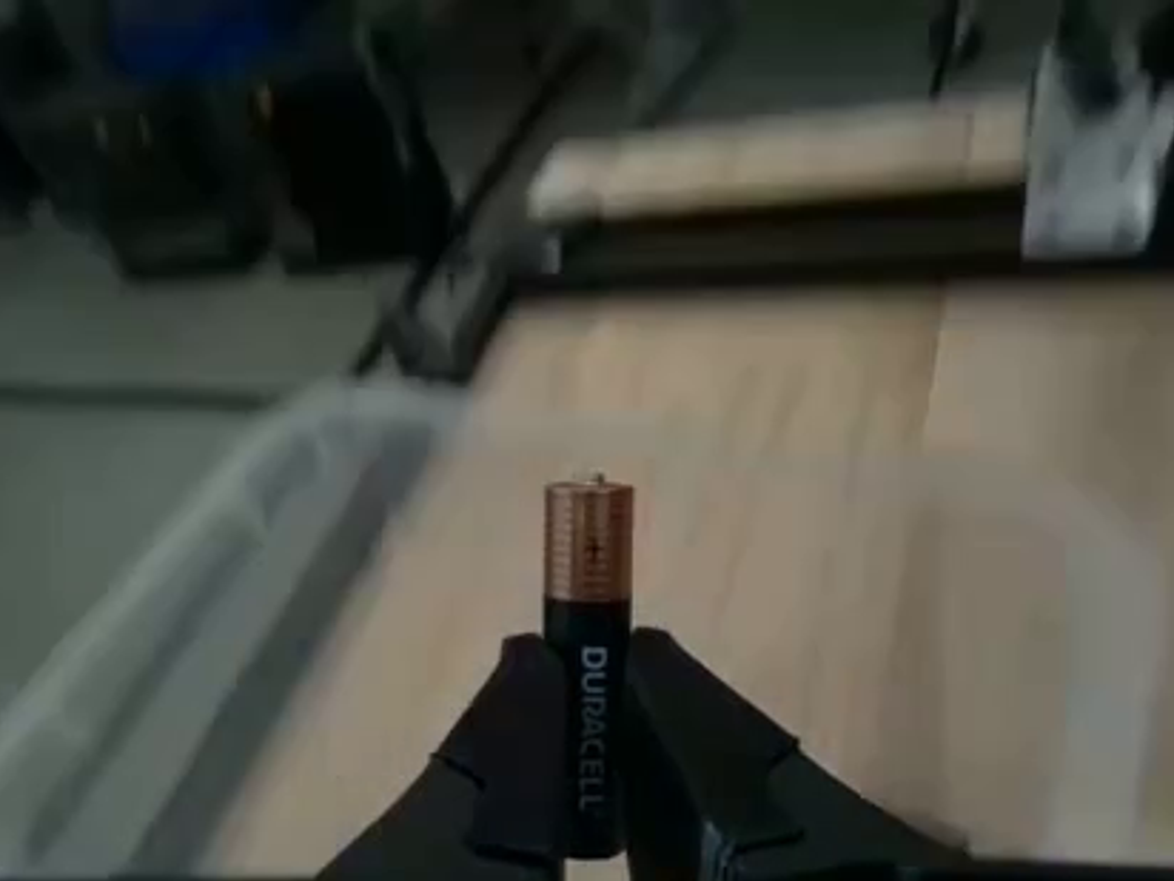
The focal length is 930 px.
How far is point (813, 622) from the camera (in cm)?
36.5
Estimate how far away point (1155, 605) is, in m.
0.323
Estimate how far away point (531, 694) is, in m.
0.087
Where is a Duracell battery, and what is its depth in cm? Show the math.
Pixel: (582, 503)
Opposite edges: (589, 477), (589, 856)
Span in the image = 856 - 477 = 379 px
True span ≈ 4.0 cm
Depth = focal length * true span / span in the image = 930 * 4.0 / 379 = 9.8 cm
